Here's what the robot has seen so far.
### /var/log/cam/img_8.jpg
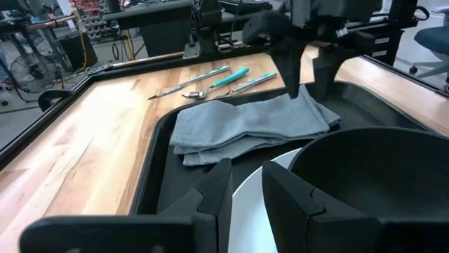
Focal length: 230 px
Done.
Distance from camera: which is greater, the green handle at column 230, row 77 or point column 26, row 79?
point column 26, row 79
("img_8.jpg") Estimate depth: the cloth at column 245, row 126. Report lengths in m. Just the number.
0.331
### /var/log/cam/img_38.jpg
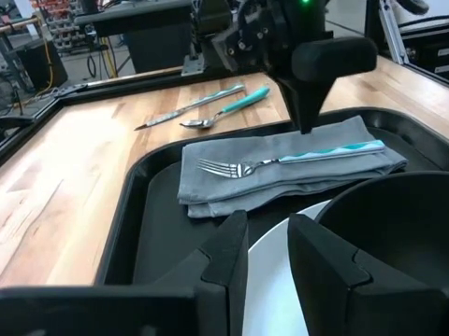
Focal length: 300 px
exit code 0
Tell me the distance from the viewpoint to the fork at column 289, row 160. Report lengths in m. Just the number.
0.335
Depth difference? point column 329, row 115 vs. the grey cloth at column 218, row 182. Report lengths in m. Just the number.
0.095
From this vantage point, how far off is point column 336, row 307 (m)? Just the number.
0.059
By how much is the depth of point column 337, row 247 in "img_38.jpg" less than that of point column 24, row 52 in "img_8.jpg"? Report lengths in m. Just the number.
3.221
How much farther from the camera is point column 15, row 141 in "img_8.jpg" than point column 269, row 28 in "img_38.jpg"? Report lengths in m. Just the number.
0.164
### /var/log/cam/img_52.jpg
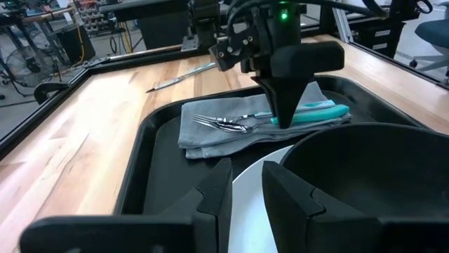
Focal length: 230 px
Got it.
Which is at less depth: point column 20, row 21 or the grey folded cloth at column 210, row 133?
grey folded cloth at column 210, row 133
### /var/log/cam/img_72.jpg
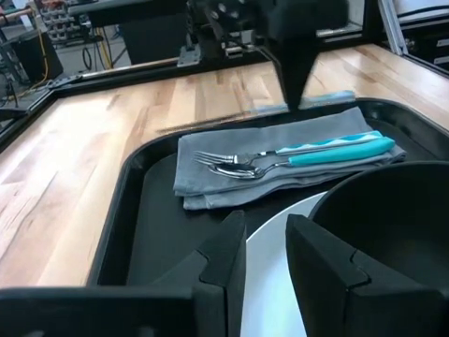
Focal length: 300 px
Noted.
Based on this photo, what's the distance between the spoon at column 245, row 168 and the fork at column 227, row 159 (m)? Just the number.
0.027
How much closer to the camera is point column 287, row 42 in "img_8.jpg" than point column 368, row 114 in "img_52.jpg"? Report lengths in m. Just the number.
0.060
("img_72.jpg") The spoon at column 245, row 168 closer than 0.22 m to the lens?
No
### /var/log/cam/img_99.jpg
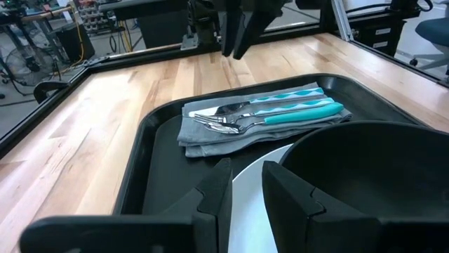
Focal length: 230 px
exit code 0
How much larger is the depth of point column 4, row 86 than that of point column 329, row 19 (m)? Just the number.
2.711
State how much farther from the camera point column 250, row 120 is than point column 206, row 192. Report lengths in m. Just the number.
0.257
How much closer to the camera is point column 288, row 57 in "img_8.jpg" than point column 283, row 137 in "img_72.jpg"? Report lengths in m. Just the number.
0.067
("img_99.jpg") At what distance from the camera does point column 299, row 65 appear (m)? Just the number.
0.517
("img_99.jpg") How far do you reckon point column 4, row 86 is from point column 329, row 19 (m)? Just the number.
4.542
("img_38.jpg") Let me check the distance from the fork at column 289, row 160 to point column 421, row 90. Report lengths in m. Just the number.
0.318
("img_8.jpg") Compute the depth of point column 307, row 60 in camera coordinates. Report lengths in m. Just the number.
0.589
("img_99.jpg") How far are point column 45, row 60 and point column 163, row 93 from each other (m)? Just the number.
3.946
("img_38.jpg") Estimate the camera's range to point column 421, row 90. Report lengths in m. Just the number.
0.483
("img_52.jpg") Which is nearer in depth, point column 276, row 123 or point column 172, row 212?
point column 172, row 212
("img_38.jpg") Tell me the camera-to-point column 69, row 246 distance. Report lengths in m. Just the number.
0.319
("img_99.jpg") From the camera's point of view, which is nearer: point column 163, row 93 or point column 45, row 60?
point column 163, row 93
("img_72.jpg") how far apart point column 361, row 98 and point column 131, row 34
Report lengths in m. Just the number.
1.903
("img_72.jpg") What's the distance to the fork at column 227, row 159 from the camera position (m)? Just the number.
0.336
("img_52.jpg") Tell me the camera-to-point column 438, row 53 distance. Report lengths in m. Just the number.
1.858
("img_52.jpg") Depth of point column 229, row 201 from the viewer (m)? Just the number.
0.084
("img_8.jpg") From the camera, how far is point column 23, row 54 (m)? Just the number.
3.274
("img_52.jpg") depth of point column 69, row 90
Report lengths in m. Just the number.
0.594
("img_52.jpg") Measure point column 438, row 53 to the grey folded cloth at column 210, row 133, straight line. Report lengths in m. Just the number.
2.430
